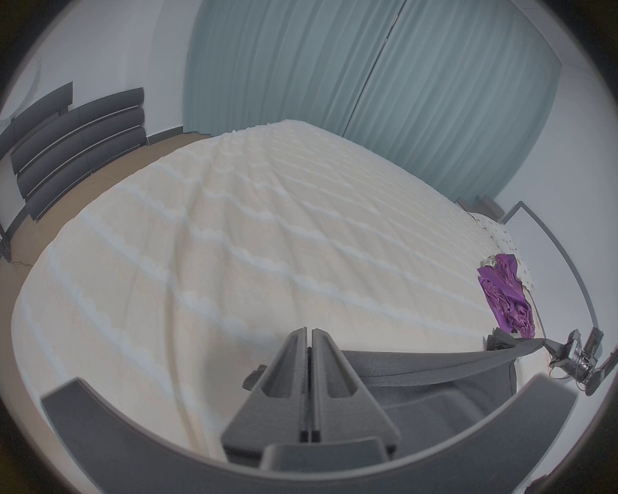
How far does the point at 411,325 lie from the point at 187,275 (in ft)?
0.907

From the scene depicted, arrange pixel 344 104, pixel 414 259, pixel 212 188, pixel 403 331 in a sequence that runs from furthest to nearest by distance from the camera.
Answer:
pixel 344 104 → pixel 414 259 → pixel 212 188 → pixel 403 331

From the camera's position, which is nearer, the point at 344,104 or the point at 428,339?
the point at 428,339

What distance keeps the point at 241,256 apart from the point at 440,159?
1.717 meters

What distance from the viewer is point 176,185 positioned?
0.706 ft

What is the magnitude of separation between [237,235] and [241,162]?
21.1 centimetres

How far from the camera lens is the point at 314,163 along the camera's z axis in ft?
1.449

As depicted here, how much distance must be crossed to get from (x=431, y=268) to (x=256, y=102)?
1.695 metres

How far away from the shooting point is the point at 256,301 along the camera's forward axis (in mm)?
155

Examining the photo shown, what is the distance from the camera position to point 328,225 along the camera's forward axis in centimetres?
26.9

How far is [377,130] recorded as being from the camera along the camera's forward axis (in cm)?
109.5

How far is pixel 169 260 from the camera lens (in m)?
0.144

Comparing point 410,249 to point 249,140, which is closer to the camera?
point 410,249

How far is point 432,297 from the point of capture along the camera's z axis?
0.788 feet

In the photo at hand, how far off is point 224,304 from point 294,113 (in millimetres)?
1535

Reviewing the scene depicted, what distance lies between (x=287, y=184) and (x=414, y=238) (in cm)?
30.8

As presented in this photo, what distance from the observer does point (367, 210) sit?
0.350 m

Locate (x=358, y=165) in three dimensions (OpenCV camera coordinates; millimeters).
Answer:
(194, -315, 590)

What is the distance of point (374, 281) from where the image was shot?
0.729ft

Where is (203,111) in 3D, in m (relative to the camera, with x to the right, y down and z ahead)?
(-1.059, -1.377, 1.228)

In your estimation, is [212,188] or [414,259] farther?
[414,259]

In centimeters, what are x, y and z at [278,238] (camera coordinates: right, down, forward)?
(-3.8, -1.1, 21.7)

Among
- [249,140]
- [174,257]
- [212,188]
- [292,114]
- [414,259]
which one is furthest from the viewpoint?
[292,114]
